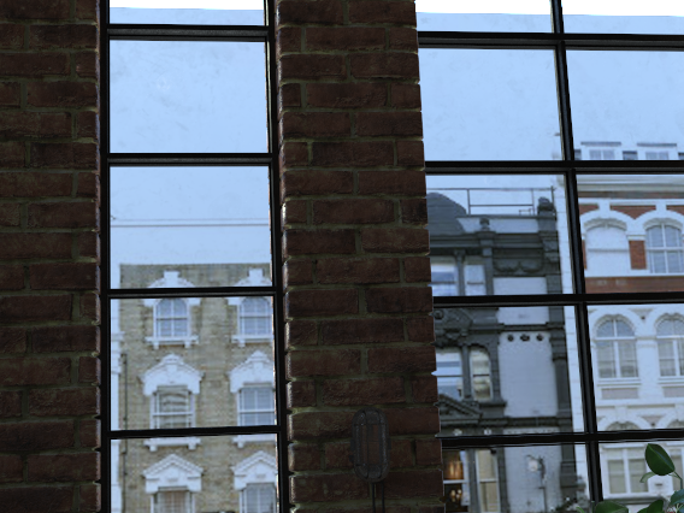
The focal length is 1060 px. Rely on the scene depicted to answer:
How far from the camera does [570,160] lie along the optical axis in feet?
8.90

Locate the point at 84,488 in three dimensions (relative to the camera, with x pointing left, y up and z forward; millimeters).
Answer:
(520, -470, 2130)

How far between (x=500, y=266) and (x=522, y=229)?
113 millimetres

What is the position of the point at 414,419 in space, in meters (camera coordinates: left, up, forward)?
(-0.16, -0.35, 2.26)

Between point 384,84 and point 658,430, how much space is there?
1096mm

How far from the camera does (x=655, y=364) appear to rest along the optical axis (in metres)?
2.68

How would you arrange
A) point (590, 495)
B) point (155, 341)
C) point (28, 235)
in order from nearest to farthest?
point (28, 235) → point (155, 341) → point (590, 495)

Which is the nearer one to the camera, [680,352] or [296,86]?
[296,86]

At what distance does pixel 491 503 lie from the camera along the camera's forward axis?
100 inches

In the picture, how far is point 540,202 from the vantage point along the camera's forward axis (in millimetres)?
2715

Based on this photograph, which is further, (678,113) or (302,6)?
(678,113)

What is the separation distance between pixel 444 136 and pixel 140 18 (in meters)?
0.81

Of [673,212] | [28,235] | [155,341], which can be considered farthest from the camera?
[673,212]

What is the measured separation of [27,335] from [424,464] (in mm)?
874

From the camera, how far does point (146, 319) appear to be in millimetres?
2358

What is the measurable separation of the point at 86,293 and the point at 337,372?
1.82ft

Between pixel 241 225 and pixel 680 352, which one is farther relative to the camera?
pixel 680 352

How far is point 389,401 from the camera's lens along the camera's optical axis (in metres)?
2.26

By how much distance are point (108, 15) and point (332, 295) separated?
859 mm

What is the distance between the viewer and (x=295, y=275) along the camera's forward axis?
2.28 meters

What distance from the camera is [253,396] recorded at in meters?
2.36

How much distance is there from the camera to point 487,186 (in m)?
2.70

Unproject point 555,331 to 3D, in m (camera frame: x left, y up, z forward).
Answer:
(-0.53, -0.19, 2.66)
